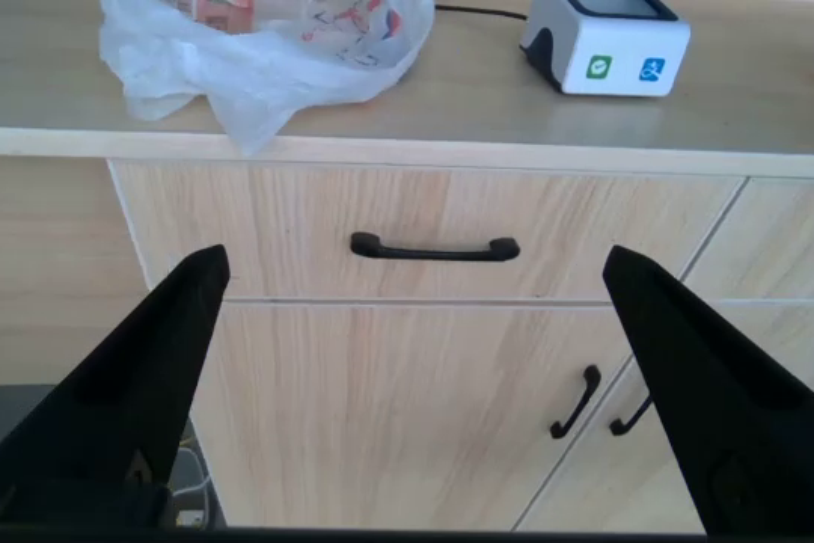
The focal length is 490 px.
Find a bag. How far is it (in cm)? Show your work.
Location: (318, 59)
Endpoints: (119, 77), (400, 77)
Span in the image = 400 - 119 = 281 px
True span ≈ 17.2 cm
Depth = focal length * true span / span in the image = 490 * 17.2 / 281 = 30.0 cm
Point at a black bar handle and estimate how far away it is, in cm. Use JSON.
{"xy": [560, 429], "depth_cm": 56.4}
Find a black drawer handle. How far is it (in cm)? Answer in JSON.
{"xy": [502, 251], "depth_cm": 36.6}
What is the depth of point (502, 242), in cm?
36.7
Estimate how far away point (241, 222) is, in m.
0.342
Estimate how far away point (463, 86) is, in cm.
38.6
